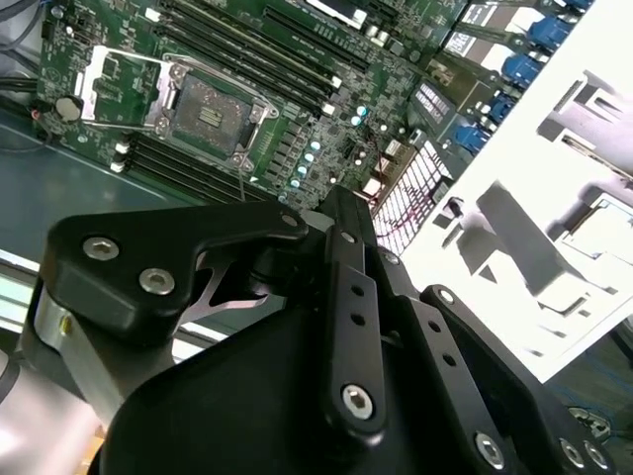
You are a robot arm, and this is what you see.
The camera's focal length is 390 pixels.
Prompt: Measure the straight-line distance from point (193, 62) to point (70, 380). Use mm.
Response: 293 mm

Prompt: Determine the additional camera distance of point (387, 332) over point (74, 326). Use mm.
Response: 30 mm

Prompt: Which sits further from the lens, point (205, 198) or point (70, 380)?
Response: point (205, 198)

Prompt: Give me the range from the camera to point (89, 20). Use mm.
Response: 305 mm

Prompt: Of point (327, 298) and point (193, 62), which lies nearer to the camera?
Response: point (327, 298)

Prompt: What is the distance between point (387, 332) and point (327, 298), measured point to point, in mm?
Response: 24 mm

